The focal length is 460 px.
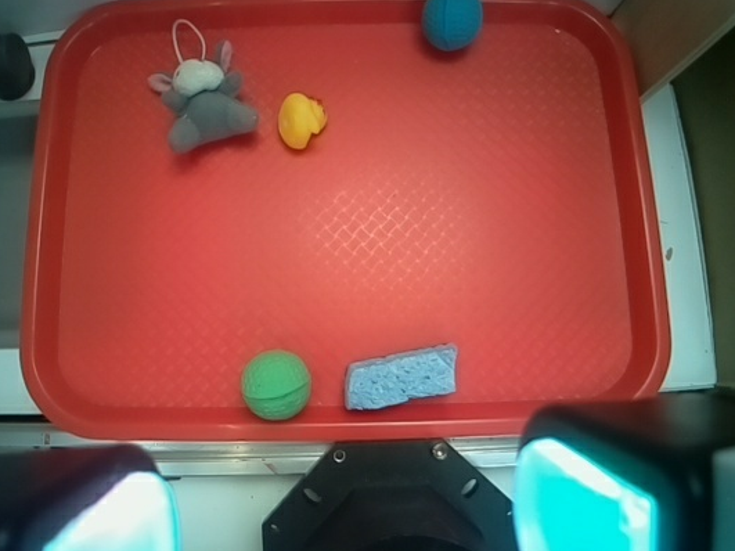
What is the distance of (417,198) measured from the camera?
30.9 cm

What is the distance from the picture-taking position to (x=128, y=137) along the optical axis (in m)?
0.305

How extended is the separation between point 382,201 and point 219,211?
10.9 cm

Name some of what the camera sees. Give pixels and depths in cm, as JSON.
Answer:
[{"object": "yellow duck", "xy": [301, 119], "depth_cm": 28.9}, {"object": "gray animal", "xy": [206, 105], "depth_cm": 27.4}, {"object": "red tray", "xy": [346, 256], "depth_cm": 30.1}]

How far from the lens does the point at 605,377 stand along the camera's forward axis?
0.988 feet

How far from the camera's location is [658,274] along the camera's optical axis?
29.9 cm

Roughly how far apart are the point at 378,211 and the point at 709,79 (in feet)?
0.804

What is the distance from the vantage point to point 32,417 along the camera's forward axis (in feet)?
0.927

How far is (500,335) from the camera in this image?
30.0 centimetres

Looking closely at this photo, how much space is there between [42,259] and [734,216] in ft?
1.500

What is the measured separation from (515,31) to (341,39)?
0.413 ft

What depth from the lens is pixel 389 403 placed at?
0.277 metres

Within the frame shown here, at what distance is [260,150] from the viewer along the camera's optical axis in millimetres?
307

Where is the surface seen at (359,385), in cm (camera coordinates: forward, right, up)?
(27.4, -0.5, -6.6)

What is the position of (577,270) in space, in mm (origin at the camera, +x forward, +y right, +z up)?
(309, 142, 3)
